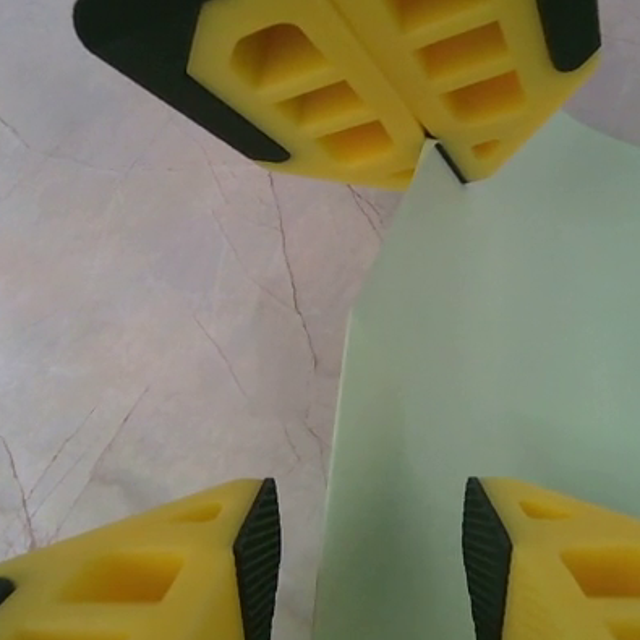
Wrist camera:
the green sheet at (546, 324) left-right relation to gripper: Right.
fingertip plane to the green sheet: 2.0 inches.
